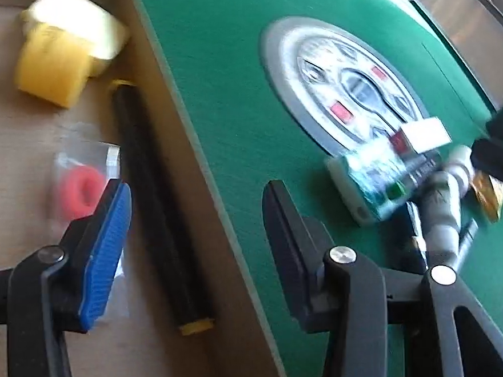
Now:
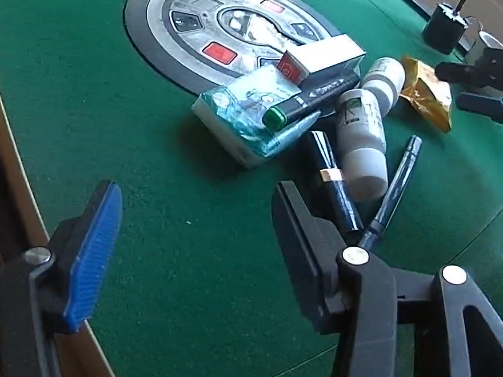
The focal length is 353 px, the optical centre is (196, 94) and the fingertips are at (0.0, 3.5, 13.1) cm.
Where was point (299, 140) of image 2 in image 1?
[398, 208]
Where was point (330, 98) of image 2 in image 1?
[425, 177]
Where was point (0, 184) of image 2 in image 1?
[169, 212]
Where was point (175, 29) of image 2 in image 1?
[306, 79]
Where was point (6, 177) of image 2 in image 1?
[178, 207]
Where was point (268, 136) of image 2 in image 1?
[382, 202]
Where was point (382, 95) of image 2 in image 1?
[461, 182]
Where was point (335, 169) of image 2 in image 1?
[421, 238]
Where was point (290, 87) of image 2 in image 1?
[397, 160]
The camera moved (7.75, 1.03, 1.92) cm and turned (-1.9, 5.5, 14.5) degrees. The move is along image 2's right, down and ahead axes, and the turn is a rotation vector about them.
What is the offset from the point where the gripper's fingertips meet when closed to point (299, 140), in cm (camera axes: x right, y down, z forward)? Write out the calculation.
Same point in image 1: (398, 208)
Lens distortion: too large to triangulate
Depth ≈ 21.9 cm
Right of the camera ≈ 6.6 cm
Down from the camera ≈ 3.0 cm
From the fingertips = (right, down, depth) - fingertips = (6.6, 3.0, 21.9) - (0.0, 3.5, 13.1) = (6.6, -0.5, 8.8) cm
Between the fingers? no
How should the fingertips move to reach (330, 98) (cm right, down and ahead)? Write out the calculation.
Same point in image 1: (425, 177)
Lens distortion: too large to triangulate
Depth ≈ 23.0 cm
Right of the camera ≈ 9.2 cm
Down from the camera ≈ 0.3 cm
From the fingertips = (right, down, depth) - fingertips = (9.2, 0.3, 23.0) - (0.0, 3.5, 13.1) = (9.2, -3.2, 9.9) cm
Between the fingers? no
